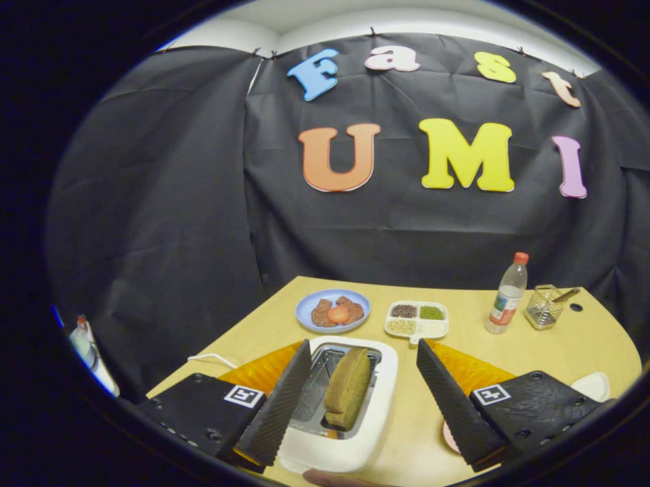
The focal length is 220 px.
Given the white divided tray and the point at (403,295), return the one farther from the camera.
the point at (403,295)
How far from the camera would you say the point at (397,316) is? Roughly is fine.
51 centimeters
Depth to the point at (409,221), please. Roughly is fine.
74 centimeters
